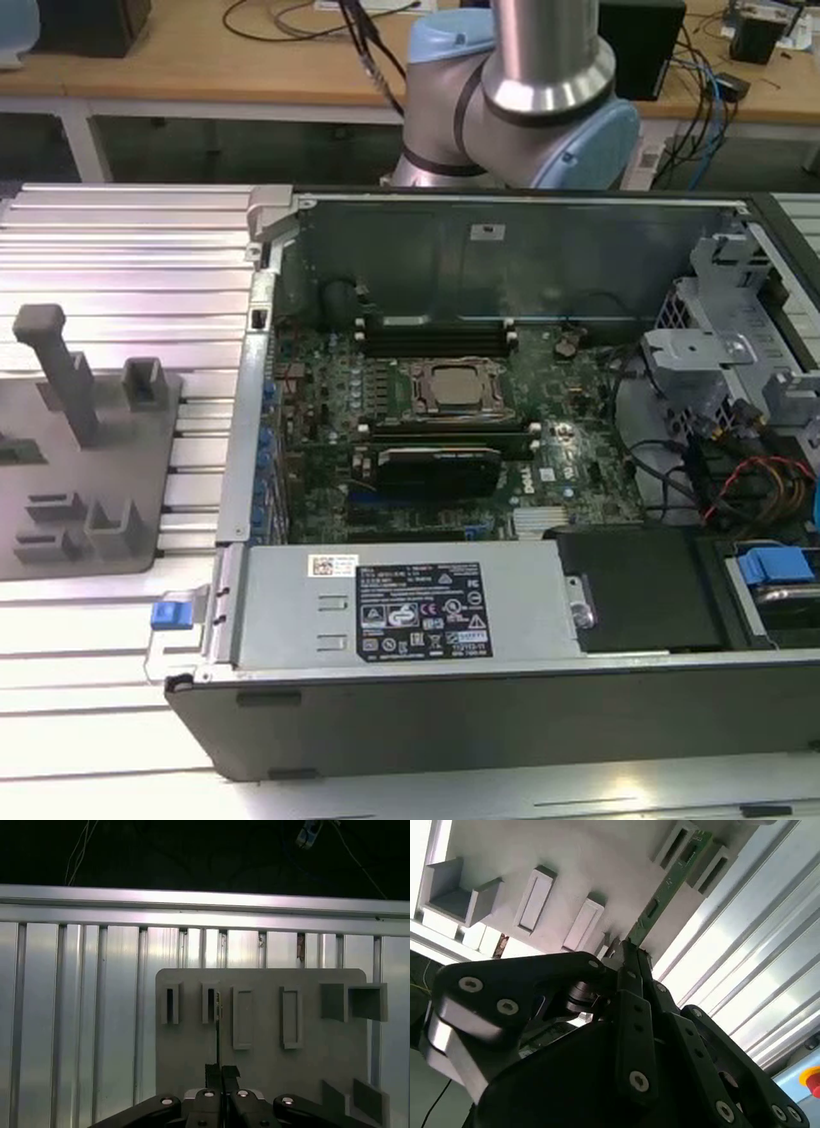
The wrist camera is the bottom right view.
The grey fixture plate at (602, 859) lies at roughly 20.5cm from the camera.
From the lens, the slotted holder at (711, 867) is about 18.5cm away.
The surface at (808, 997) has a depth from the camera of 27.8cm.
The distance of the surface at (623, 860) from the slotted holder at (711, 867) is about 6.8cm.
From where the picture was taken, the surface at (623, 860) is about 20.5cm away.
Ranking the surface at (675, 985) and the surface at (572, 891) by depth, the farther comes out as the surface at (675, 985).
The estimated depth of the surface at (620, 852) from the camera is 20.2cm.
